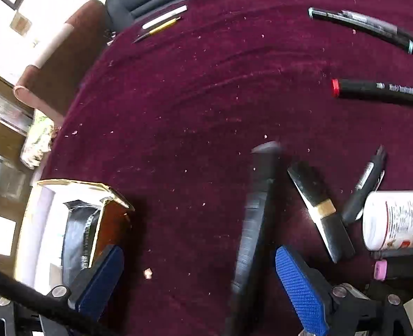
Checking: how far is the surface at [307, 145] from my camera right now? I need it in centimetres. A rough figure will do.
approx. 16 centimetres
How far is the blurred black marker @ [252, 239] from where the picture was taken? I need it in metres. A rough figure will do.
approx. 0.13 metres
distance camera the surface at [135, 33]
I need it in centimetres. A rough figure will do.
approx. 44 centimetres
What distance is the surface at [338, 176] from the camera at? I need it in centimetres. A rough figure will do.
approx. 13 centimetres
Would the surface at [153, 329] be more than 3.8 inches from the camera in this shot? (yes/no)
yes
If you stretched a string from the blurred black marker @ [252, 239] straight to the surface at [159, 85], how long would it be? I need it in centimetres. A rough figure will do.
approx. 24 centimetres
